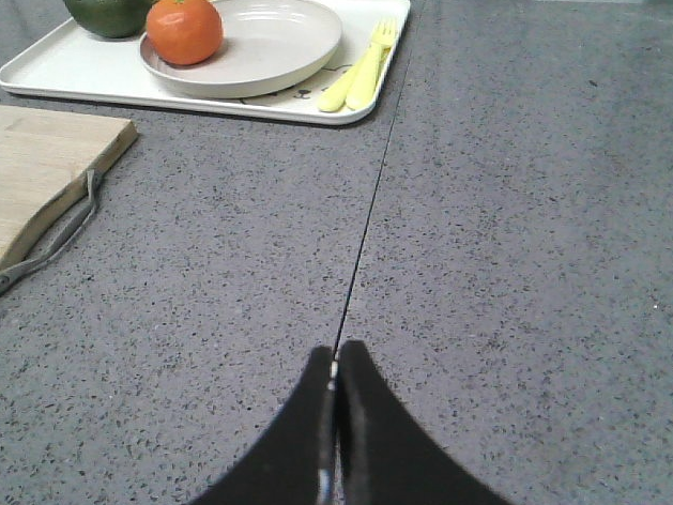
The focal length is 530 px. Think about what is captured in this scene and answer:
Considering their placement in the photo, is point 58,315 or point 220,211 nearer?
point 58,315

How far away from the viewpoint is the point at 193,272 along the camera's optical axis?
0.34 m

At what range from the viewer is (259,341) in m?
0.30

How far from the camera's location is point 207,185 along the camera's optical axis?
0.40m

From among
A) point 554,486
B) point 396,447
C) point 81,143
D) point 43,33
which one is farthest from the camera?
point 43,33

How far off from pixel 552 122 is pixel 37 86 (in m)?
0.46

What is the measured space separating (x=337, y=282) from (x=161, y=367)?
0.11m

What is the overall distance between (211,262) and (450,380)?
0.17 meters

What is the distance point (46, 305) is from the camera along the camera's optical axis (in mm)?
324

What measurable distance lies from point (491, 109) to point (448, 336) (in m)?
0.24

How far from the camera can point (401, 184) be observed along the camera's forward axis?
0.39 metres

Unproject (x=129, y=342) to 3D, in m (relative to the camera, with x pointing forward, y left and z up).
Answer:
(0.303, 0.118, -0.051)

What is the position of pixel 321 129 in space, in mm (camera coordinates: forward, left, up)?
(446, 13, 104)

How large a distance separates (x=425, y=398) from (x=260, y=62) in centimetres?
39.3

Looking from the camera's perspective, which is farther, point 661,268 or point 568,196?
point 568,196

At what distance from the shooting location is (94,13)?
1.792 ft

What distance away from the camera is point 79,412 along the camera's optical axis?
0.27 m

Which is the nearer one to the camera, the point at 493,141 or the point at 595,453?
the point at 595,453

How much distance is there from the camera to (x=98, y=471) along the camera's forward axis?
9.95 inches

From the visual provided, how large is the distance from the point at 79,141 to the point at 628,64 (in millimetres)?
493

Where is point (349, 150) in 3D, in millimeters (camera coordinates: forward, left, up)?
(422, -10, 82)

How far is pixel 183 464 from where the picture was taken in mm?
253

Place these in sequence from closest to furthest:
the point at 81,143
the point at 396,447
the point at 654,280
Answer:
the point at 396,447, the point at 654,280, the point at 81,143
